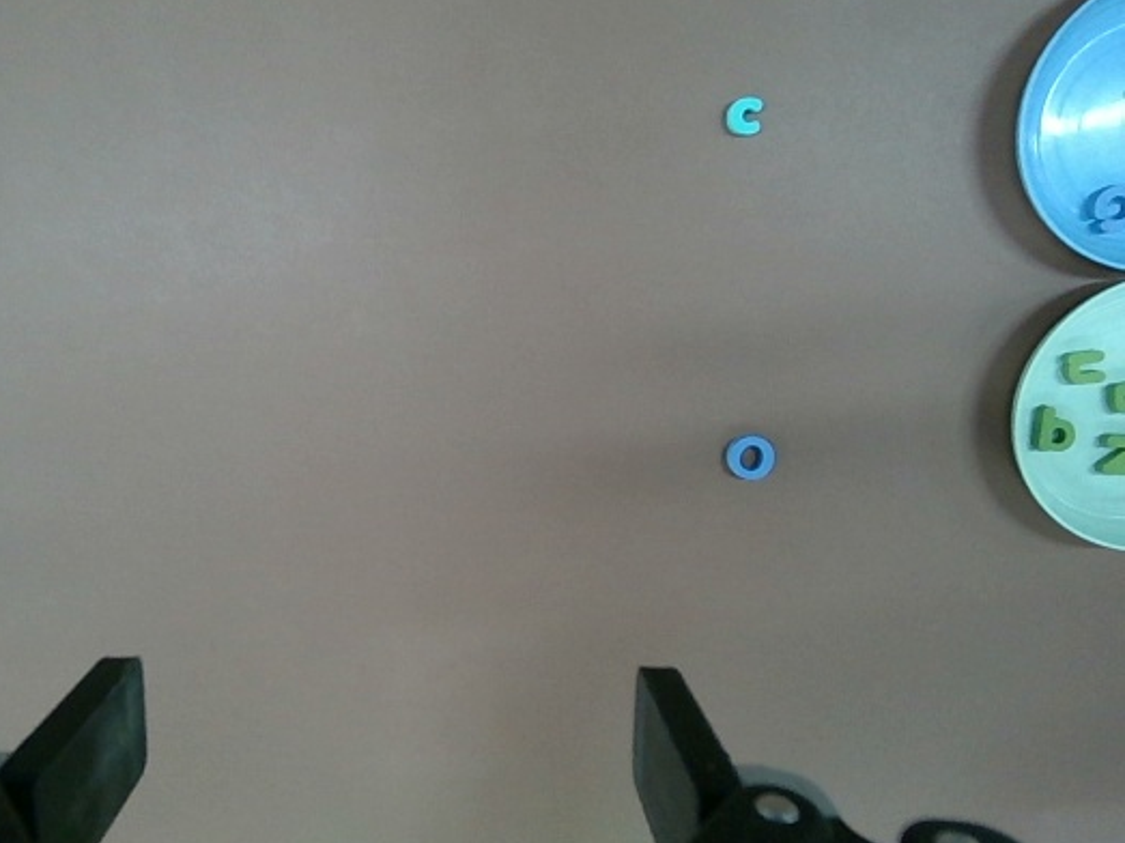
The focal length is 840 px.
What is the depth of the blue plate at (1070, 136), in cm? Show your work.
Physical span ≈ 14.8 cm
Opposite edges: (1071, 18), (1071, 246)
Apparent span = 246 - 18 = 228 px
Distance = focal length · physical span / apparent span = 840 · 14.8 / 228 = 54.5 cm
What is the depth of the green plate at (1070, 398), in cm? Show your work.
Physical span ≈ 15.3 cm
Opposite edges: (1067, 315), (1067, 527)
Apparent span = 527 - 315 = 212 px
Distance = focal length · physical span / apparent span = 840 · 15.3 / 212 = 60.6 cm
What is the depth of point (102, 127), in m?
0.60
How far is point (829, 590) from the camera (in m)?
0.63
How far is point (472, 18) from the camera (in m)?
0.57
